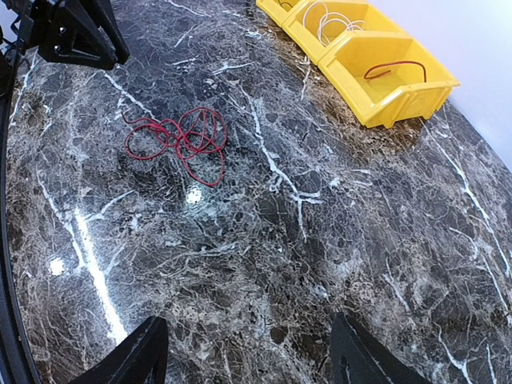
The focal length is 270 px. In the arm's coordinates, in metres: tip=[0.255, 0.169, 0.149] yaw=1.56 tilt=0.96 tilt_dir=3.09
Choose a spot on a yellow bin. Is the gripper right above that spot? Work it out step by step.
Yellow bin: pixel (358, 67)
Going straight down, the gripper lands at: (240, 332)
Error right in the picture ≈ 0.171 m
Error up in the picture ≈ 0.344 m
Picture right, in the arm's axes = (cos(yaw), sin(yaw)) = (cos(1.56), sin(1.56)) = (0.011, 1.000)
Picture up, in the arm's axes = (-sin(yaw), cos(yaw)) = (-1.000, 0.011)
Move = error right * picture right + error up * picture up = 0.171 * (0.011, 1.000) + 0.344 * (-1.000, 0.011) = (-0.342, 0.175) m
New position = tip + move = (0.255, 0.169) + (-0.342, 0.175) = (-0.087, 0.344) m
Distance to move = sqrt((-0.342)^2 + 0.175^2) = 0.384 m
Lined up (within 0.02 m)? 0.384 >= 0.02, so no
